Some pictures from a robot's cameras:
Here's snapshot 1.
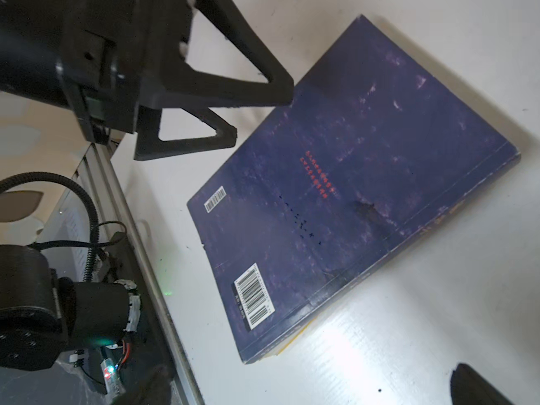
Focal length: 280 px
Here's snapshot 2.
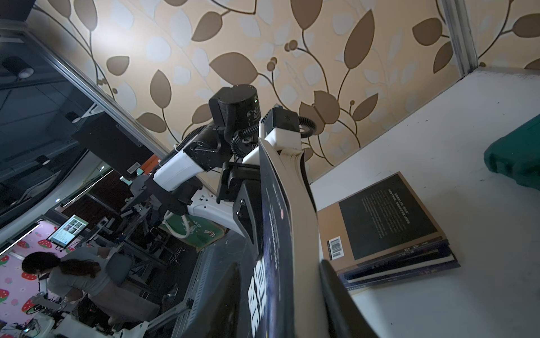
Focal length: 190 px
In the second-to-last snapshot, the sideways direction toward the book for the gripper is right.
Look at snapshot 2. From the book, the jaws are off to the left as seen in the photo.
